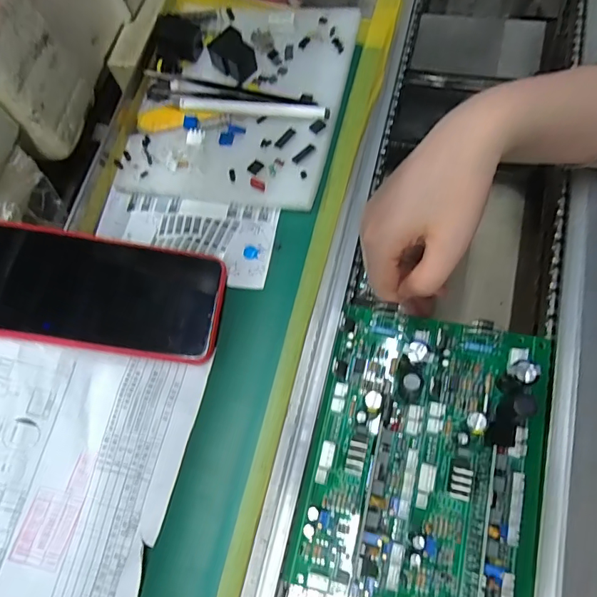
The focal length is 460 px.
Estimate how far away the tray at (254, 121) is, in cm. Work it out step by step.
Edges: (115, 185), (358, 11)
True span ≈ 23.2 cm
Span in pixels = √((358 − 115)² + (185 − 11)²) = 299 px
Distance = focal length × true span / span in pixels = 460 × 23.2 / 299 = 35.7 cm
